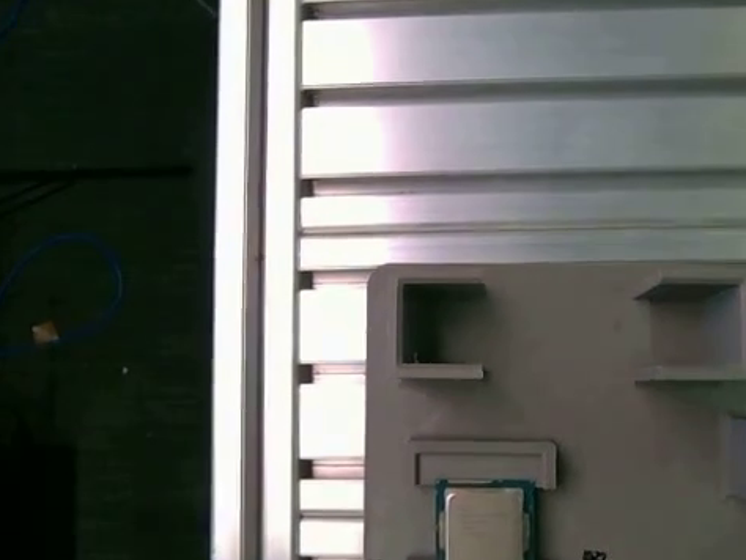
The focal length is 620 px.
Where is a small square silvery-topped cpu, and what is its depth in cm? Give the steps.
Location: (485, 518)
Endpoints: (438, 528), (534, 528)
Apparent span = 534 - 438 = 96 px
Physical span ≈ 3.6 cm
Distance from the camera = focal length × physical span / apparent span = 620 × 3.6 / 96 = 23.2 cm
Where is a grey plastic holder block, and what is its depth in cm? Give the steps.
Location: (439, 460)
Endpoints: (412, 463), (556, 464)
Apparent span = √((556 - 412)² + (464 - 463)²) = 144 px
Physical span ≈ 5.5 cm
Distance from the camera = focal length × physical span / apparent span = 620 × 5.5 / 144 = 23.7 cm
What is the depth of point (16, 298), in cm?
115.6
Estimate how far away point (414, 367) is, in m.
0.21
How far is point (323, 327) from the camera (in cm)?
26.4
